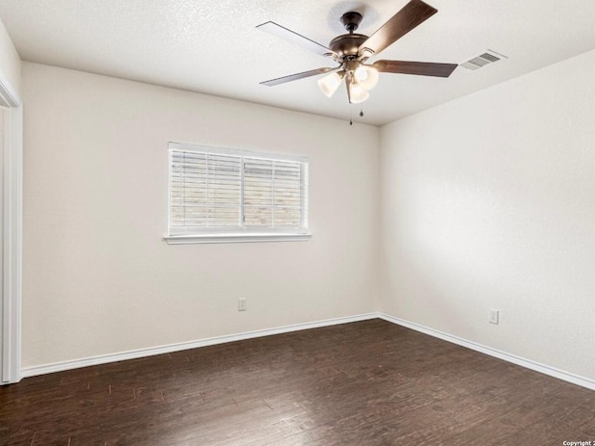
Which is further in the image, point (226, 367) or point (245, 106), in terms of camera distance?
point (245, 106)

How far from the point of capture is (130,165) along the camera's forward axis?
3.26 metres

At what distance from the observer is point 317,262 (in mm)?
4249

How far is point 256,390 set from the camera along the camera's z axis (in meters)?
2.63

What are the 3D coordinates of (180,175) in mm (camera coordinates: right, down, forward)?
(-1121, -454, 3519)

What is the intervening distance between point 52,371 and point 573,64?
469cm

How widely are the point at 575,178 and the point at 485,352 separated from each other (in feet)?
5.57

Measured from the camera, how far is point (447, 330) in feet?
12.4

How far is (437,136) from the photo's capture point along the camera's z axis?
3914 millimetres

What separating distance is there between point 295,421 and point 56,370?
2.05m

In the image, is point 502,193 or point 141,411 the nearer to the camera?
point 141,411

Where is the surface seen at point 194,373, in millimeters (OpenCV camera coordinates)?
(-826, 1204, 2933)

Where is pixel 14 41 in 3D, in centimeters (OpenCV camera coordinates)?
(-197, -126, 255)

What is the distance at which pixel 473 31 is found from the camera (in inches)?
93.1

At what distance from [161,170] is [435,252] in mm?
2919

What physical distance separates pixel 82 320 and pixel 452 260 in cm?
349

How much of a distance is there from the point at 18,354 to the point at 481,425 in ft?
10.6

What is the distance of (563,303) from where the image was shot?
282 centimetres

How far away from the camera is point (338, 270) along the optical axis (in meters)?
4.40

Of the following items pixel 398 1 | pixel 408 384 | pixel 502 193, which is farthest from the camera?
pixel 502 193

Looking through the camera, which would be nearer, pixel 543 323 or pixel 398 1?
pixel 398 1

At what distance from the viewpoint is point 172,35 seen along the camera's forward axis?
2.45m

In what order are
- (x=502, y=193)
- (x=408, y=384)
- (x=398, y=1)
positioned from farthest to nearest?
(x=502, y=193), (x=408, y=384), (x=398, y=1)
